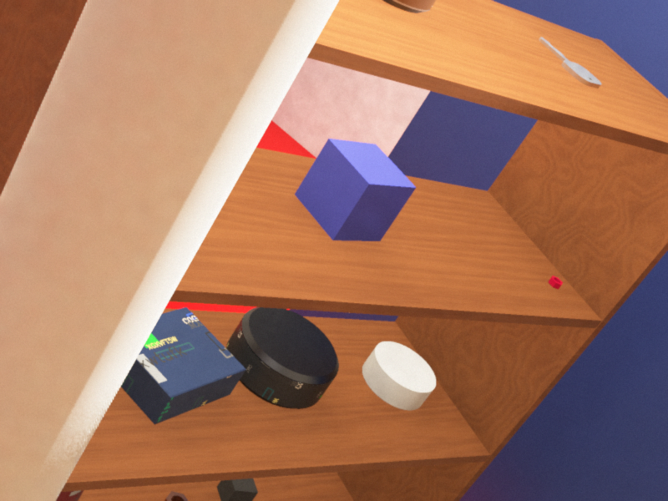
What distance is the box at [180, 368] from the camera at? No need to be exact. The box at [180, 368] sits about 74 centimetres away.
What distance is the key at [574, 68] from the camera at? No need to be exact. The key at [574, 68] sits about 73 centimetres away.
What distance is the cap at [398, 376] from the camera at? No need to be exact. The cap at [398, 376] sits about 89 centimetres away.
